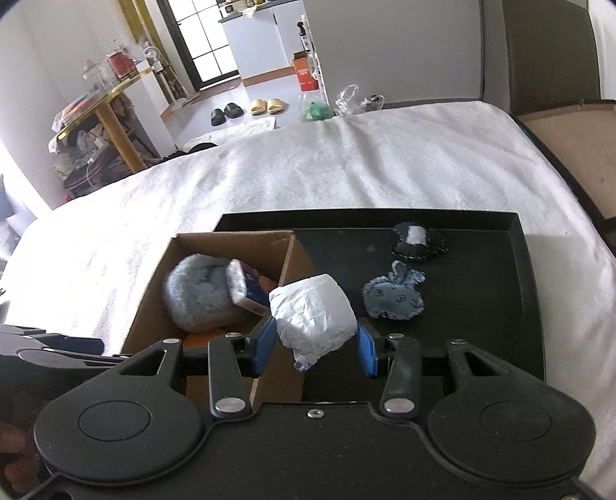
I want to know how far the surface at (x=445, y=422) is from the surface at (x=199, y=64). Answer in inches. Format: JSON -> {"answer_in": 136.2}
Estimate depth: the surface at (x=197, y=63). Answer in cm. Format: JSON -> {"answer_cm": 243.2}
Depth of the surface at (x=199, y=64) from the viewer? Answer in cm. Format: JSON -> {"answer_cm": 244.7}
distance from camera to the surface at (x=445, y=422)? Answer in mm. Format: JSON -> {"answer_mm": 47}
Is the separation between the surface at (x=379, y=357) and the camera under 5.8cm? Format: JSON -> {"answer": false}
